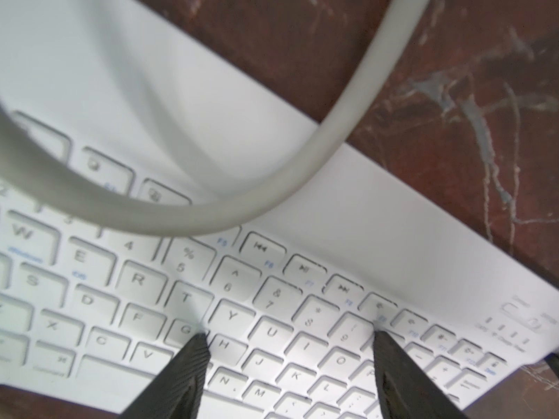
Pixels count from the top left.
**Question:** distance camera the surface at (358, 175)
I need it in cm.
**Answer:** 7.0

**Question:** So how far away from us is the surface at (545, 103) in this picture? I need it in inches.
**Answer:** 2.4

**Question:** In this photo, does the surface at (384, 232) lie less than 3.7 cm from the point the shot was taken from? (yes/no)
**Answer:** no

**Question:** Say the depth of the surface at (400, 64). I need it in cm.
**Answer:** 5.9

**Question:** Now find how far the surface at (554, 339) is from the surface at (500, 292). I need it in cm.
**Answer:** 4.1

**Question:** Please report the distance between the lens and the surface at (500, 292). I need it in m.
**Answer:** 0.082

